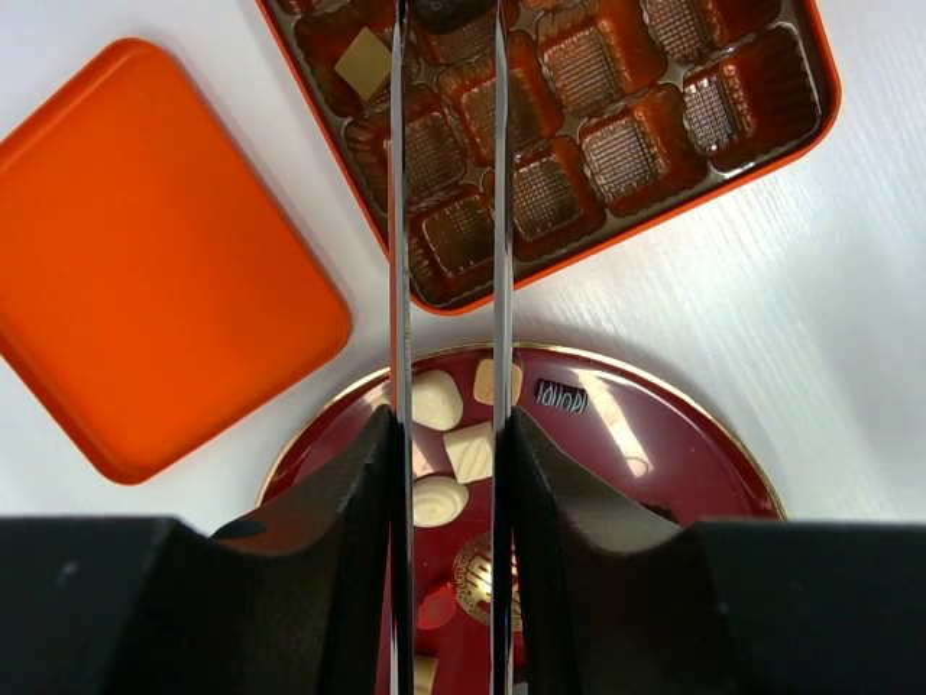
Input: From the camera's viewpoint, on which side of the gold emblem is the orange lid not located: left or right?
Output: right
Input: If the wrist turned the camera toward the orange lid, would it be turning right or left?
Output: left
